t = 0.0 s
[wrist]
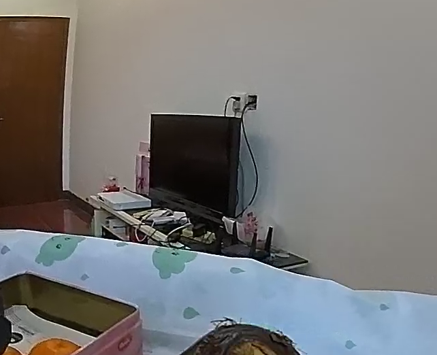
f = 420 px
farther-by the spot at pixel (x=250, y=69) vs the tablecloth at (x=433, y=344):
1.7 m
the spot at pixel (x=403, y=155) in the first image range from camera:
1.3 m
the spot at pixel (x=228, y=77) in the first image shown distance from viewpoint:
2.1 m
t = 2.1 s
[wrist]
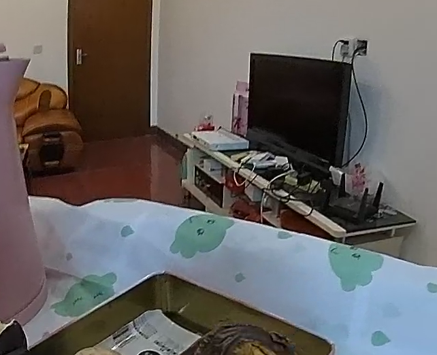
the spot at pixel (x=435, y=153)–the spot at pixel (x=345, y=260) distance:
1.3 m
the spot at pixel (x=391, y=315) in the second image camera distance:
0.3 m
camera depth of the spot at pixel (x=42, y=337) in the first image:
0.3 m
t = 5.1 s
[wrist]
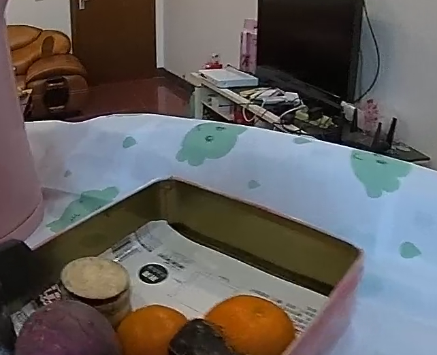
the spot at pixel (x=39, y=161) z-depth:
0.4 m
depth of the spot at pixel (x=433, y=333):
0.2 m
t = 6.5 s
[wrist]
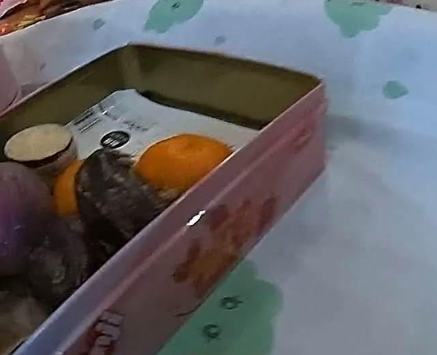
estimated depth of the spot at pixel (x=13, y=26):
2.6 m
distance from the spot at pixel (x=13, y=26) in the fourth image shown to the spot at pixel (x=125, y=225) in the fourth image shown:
3.1 m
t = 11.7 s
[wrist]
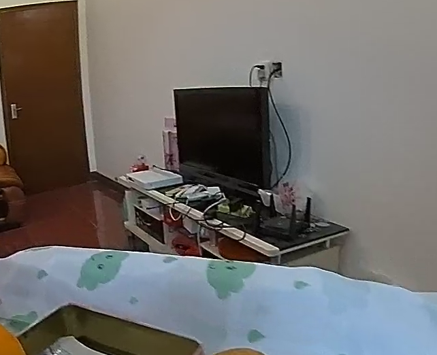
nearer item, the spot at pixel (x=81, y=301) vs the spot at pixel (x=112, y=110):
The spot at pixel (x=81, y=301)
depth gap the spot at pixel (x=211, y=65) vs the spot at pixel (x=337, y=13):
0.8 m
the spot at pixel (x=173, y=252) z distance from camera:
2.2 m
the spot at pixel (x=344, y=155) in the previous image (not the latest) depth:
0.2 m
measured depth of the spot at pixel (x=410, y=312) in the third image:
0.2 m
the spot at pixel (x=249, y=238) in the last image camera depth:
1.5 m
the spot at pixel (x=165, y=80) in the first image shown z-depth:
2.6 m
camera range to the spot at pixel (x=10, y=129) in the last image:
4.0 m
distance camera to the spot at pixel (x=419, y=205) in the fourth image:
0.2 m
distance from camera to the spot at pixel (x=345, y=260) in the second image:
0.3 m
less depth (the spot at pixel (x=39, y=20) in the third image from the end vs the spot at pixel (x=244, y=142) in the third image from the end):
The spot at pixel (x=244, y=142) in the third image from the end
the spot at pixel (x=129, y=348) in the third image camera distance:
0.2 m
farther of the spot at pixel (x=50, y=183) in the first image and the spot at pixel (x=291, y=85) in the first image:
The spot at pixel (x=50, y=183) in the first image
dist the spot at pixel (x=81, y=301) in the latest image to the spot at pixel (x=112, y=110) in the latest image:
3.5 m
